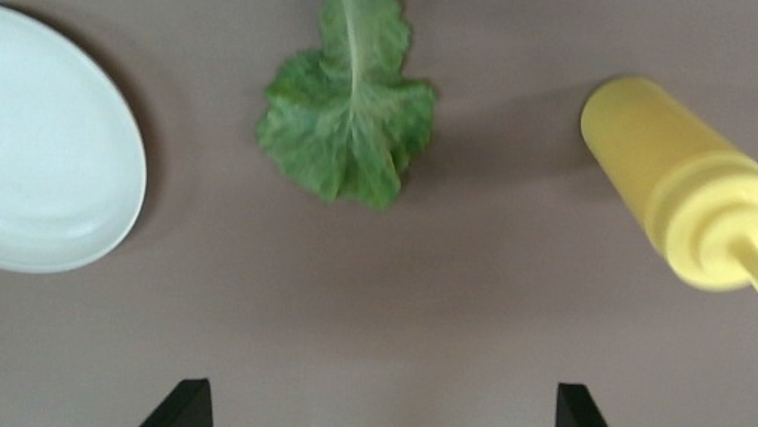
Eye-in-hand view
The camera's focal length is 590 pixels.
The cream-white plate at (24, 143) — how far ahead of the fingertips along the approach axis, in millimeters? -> 268
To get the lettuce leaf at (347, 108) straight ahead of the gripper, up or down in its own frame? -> up
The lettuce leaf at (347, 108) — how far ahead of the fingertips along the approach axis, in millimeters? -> 246
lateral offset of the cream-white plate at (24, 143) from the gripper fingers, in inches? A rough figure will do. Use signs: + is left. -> 11
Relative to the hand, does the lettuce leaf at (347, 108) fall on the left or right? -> left
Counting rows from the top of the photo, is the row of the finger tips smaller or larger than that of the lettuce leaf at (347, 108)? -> larger
